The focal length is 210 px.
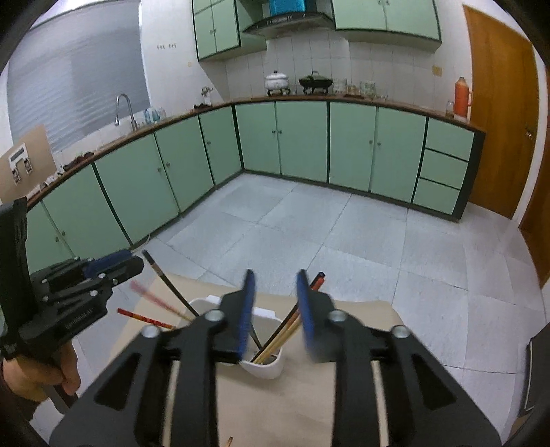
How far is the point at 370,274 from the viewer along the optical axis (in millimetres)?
1042

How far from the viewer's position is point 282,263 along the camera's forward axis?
1.178 meters

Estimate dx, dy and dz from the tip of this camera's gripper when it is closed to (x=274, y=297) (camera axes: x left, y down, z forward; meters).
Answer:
(0.005, 0.114, 0.296)

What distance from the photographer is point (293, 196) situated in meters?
1.740

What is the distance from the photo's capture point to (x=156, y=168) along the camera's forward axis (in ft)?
4.297

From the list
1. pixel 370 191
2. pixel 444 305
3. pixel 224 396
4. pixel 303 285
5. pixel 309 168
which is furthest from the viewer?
pixel 309 168

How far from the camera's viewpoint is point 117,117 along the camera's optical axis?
1104mm

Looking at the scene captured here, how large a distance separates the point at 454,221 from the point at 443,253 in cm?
45.6

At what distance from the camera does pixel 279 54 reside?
1687 mm

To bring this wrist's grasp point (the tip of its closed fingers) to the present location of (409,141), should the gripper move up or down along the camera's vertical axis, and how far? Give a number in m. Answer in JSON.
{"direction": "up", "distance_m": 0.623}

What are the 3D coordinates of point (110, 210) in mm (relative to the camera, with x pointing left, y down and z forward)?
(1118, -100, 1101)

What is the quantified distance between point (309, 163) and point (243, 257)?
3.296 ft

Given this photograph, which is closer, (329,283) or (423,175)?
(329,283)

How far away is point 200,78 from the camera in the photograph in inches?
73.56

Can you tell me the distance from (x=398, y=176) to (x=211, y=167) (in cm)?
157.8

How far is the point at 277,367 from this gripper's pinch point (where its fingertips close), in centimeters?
19.6

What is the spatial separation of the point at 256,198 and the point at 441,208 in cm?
153.4

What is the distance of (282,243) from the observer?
1.304m

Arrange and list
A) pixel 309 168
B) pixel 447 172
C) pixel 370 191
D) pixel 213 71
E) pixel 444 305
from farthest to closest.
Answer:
1. pixel 213 71
2. pixel 309 168
3. pixel 370 191
4. pixel 447 172
5. pixel 444 305

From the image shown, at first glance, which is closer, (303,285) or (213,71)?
(303,285)

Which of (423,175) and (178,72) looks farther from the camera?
(178,72)

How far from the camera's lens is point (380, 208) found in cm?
150.0

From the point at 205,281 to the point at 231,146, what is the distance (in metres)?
1.377

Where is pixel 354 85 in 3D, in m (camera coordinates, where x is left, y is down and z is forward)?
(-0.667, -1.189, 1.412)

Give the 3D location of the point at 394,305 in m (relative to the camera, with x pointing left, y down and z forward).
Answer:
(-0.583, 0.391, 0.869)

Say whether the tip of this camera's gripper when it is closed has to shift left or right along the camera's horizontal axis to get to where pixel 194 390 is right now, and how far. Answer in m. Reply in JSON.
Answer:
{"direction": "left", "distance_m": 0.024}

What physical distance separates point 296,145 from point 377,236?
3.291 ft
